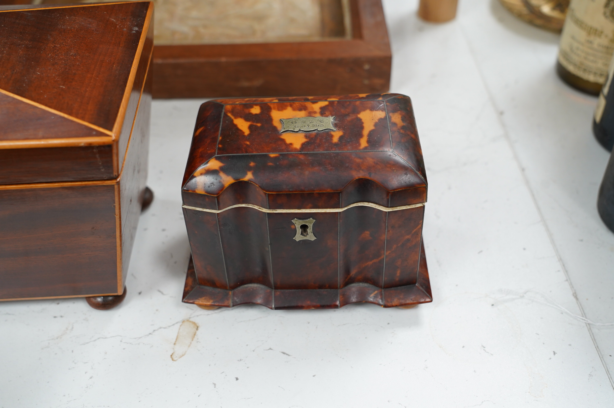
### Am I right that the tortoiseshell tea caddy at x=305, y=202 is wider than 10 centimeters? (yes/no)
Yes

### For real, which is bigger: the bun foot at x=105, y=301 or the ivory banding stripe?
The ivory banding stripe

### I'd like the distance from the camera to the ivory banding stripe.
Approx. 62.3 centimeters

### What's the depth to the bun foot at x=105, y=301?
Approx. 68.1 centimeters

